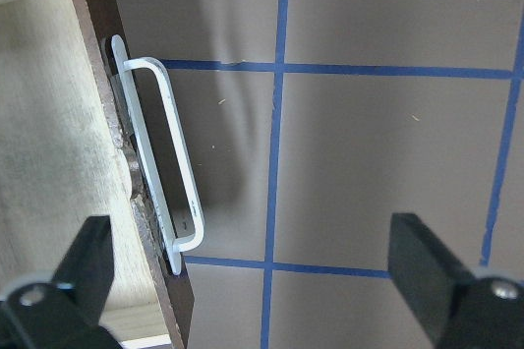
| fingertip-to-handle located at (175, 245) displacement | 0.051 metres to the left; 0.119 metres down; 0.206 metres forward |
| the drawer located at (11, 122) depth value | 0.414 metres |
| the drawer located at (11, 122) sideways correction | 0.203 metres to the left |
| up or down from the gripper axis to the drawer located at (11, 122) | down |
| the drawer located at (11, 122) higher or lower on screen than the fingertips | higher |
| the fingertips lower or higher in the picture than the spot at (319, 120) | lower |
